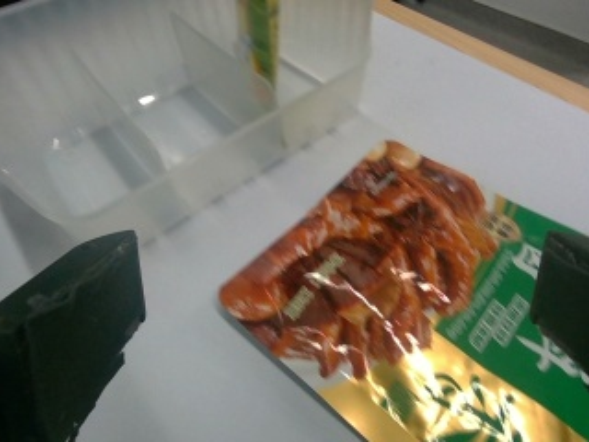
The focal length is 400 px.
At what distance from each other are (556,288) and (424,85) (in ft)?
0.921

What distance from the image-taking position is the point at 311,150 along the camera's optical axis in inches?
11.24

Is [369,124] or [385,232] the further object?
[369,124]

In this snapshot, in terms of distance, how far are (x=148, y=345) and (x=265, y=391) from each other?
0.067m

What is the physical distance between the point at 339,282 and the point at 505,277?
8.5cm

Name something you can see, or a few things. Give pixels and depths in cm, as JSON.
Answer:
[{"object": "pouch", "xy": [400, 277], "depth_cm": 20.8}]

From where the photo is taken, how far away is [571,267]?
0.074m

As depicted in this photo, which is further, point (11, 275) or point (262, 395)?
point (11, 275)

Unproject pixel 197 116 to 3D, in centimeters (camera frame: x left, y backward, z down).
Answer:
(7.5, -31.4, -8.1)

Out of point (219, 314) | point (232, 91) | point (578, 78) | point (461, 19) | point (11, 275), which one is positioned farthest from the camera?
point (461, 19)

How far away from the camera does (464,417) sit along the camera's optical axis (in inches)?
6.72

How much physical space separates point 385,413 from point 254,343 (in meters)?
0.071

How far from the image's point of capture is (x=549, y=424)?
0.165 m

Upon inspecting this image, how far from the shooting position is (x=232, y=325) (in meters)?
0.212

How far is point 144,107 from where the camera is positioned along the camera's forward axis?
1.055 feet

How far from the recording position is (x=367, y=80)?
33.3 cm

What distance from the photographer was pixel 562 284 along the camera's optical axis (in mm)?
77

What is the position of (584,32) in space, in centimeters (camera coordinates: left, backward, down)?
(-100.9, -136.3, -65.7)
